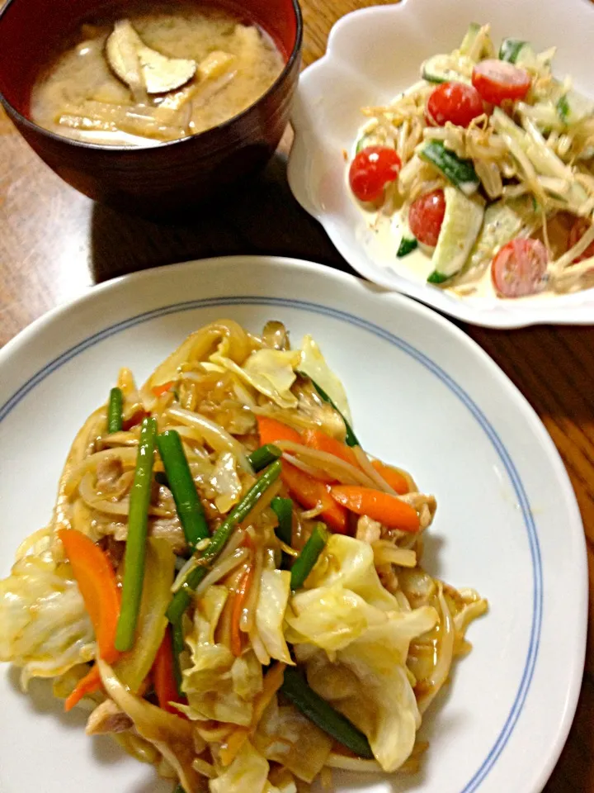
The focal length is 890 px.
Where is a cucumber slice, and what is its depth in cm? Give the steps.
Location: (456, 235)
Edges: (441, 282), (467, 197)
Size in pixels = sqrt((467 - 441)^2 + (282 - 197)^2) = 89 px
Real size: about 3.8 cm
Depth = focal length * real size / size in pixels = 890 * 3.8 / 89 = 38.0 cm
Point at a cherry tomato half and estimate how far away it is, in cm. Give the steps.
Location: (520, 268)
Edges: (500, 295), (539, 240)
Size in pixels = sqrt((539 - 500)^2 + (295 - 240)^2) = 67 px
Real size: about 2.9 cm
Depth = focal length * real size / size in pixels = 890 * 2.9 / 67 = 38.5 cm
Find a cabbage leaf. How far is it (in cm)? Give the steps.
Location: (360, 647)
Edges: (330, 538), (398, 766)
Size in pixels = sqrt((398 - 330)^2 + (766 - 538)^2) = 238 px
Real size: about 7.8 cm
Depth = focal length * real size / size in pixels = 890 * 7.8 / 238 = 29.2 cm
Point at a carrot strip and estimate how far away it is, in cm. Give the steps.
Location: (96, 588)
Edges: (76, 530), (115, 659)
Size in pixels = sqrt((115 - 76)^2 + (659 - 530)^2) = 135 px
Real size: about 4.5 cm
Depth = focal length * real size / size in pixels = 890 * 4.5 / 135 = 29.7 cm
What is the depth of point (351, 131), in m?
0.43
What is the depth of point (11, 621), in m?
0.29
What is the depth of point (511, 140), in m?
0.40
